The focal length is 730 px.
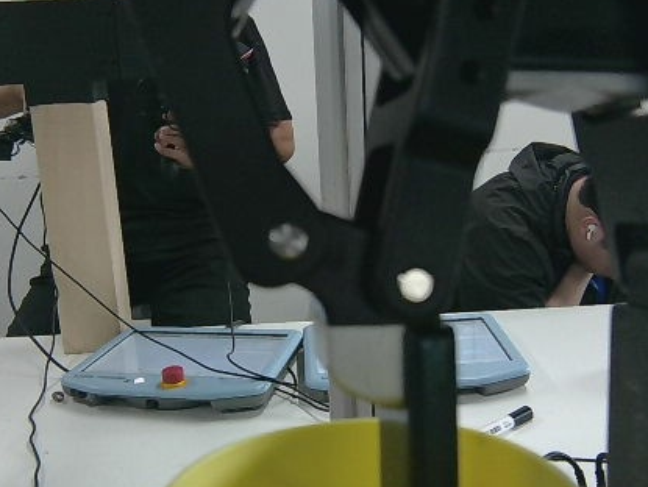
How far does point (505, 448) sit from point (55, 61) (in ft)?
3.462

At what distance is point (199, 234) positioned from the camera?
1459 millimetres

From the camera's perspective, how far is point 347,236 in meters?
0.113

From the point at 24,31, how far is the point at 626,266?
3.534 ft

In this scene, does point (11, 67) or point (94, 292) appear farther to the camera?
point (94, 292)

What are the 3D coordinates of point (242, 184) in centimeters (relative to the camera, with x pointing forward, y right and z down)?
(11.0, -1.2, -0.9)

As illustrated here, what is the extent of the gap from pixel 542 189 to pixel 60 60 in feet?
2.991

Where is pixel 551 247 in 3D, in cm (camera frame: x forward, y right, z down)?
(142.2, 44.3, 0.7)

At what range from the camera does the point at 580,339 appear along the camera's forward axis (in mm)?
1124

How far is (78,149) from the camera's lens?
1.100 metres

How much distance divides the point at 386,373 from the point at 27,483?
0.803 meters

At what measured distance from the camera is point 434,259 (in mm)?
111

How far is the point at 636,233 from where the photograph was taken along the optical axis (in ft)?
0.459

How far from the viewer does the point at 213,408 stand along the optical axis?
3.121 feet

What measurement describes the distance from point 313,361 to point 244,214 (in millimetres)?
908

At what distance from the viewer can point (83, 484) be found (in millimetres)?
792

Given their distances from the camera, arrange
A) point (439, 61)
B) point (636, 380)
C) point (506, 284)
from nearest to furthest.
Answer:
point (439, 61) → point (636, 380) → point (506, 284)

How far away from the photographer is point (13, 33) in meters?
1.047

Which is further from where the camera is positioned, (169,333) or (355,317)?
(169,333)

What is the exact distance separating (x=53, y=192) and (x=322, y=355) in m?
1.082

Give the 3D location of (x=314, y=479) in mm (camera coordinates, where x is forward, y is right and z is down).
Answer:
(167, -2, 54)

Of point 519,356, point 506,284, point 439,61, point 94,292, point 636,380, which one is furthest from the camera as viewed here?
point 506,284

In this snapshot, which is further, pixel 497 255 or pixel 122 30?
pixel 497 255
